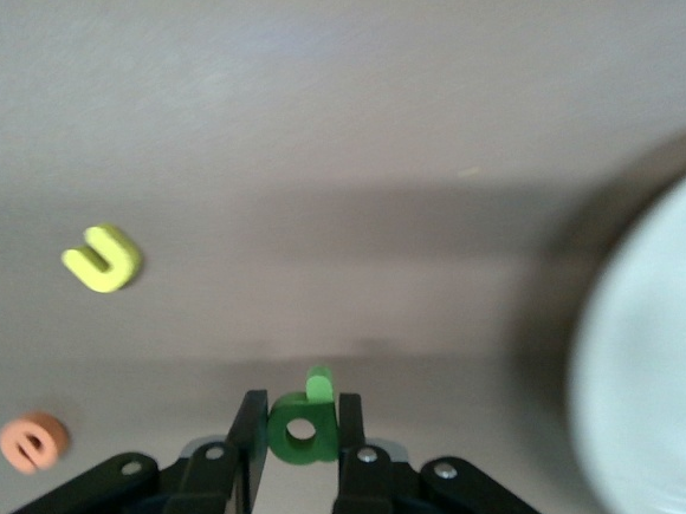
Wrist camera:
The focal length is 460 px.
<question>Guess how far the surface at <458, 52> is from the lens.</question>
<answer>6.7in</answer>
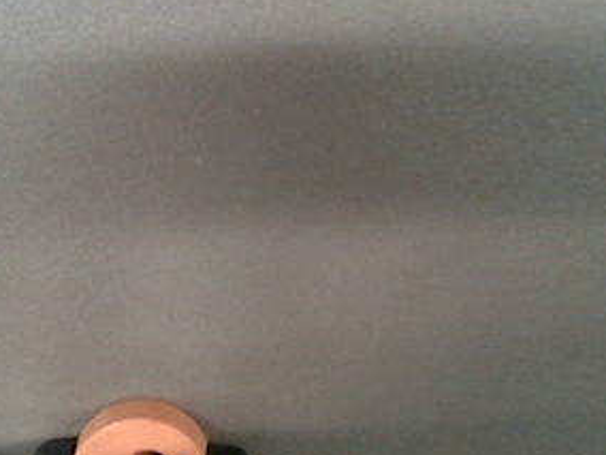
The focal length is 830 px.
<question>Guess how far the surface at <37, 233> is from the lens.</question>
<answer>5.7in</answer>
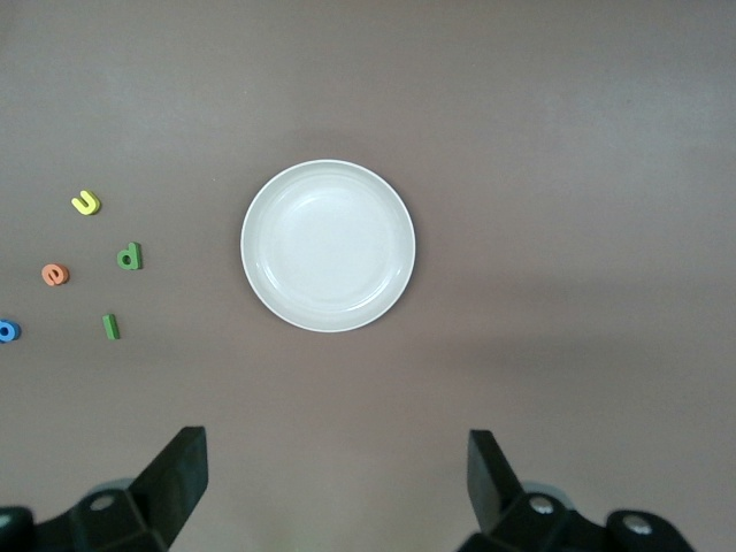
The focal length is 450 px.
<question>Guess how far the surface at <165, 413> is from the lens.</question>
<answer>22.8in</answer>
